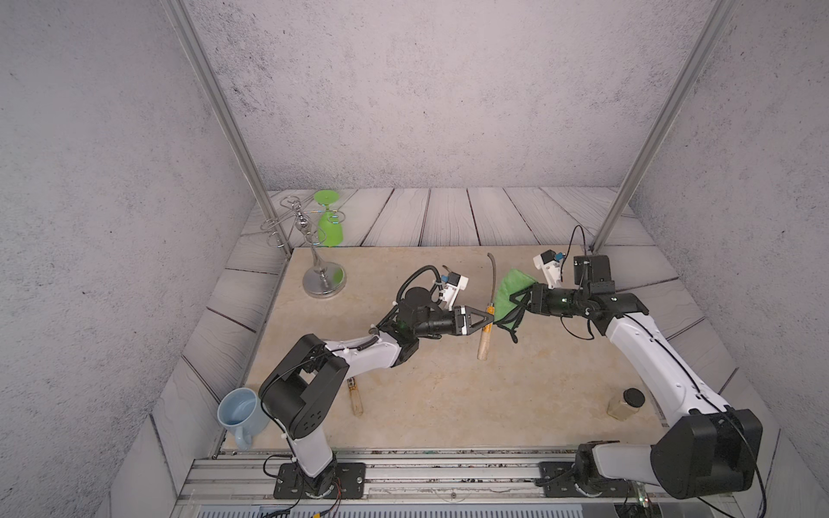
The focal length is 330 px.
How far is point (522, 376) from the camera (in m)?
0.911
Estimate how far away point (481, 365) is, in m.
0.932
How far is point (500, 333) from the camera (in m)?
0.771
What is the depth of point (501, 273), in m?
0.801
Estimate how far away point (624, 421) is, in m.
0.827
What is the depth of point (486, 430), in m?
0.829
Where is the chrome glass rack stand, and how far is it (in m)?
(326, 280), 1.135 m
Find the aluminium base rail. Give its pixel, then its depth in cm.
(488, 475), 75.9 cm
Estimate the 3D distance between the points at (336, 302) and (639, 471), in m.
0.877
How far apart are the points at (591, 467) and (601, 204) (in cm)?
83.8
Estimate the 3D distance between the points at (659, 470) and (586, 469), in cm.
24.0
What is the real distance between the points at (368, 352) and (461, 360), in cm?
44.6
